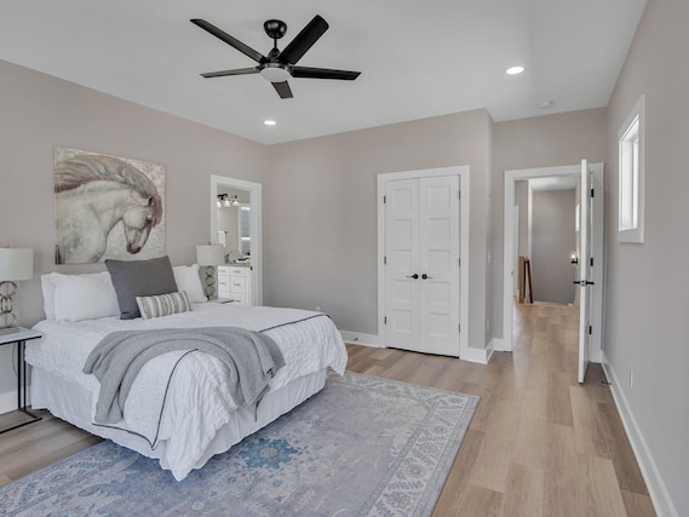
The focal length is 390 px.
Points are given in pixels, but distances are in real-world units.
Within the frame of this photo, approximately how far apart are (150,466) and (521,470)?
212 centimetres

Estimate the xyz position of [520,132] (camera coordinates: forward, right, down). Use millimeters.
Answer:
(4323, 1979, -1418)

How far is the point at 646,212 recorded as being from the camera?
2.23 meters

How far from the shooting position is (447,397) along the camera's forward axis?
318 cm

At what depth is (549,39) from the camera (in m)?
2.66

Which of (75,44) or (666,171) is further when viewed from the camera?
(75,44)

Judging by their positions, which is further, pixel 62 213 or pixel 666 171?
pixel 62 213

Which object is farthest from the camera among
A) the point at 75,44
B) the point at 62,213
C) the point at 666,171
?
the point at 62,213

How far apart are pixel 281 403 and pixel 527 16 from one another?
3038 mm

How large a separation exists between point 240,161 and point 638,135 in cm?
418

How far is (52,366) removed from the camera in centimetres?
273

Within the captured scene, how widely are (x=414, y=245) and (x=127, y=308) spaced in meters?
2.93

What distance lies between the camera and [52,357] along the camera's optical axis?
274 cm

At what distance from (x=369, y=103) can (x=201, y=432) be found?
324cm

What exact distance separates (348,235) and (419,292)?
116 centimetres

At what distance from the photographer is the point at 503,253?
4.46m

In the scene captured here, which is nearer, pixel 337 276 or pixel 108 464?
pixel 108 464

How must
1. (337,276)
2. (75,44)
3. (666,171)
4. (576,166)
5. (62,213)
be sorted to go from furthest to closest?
(337,276)
(576,166)
(62,213)
(75,44)
(666,171)

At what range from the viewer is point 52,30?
8.51ft

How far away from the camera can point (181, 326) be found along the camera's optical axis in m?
2.91

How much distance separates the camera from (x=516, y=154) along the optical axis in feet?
14.3

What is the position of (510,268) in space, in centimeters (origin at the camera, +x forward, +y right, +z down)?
(446, 193, 11)

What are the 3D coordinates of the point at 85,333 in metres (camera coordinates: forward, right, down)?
(2.69, -1.78, 0.52)
